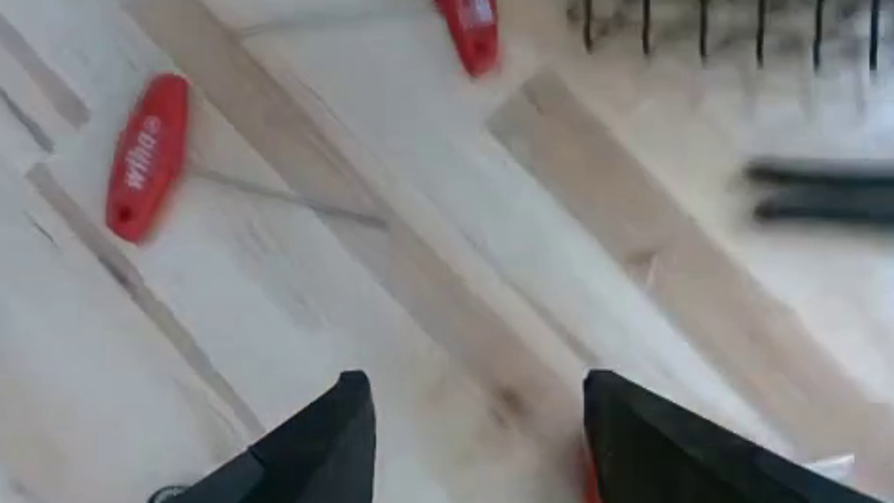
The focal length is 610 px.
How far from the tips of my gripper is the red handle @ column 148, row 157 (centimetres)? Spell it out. Twenty-two centimetres
